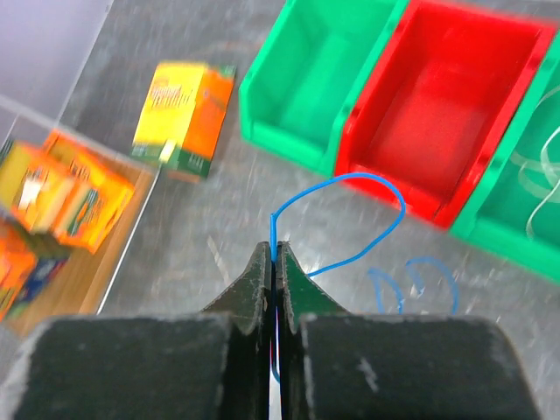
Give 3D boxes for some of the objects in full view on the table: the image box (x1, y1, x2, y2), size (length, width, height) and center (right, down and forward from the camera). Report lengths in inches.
- cardboard box: [131, 62, 235, 179], [6.4, 2.9, 2.7], [-4.5, -4.7, 16.8] in

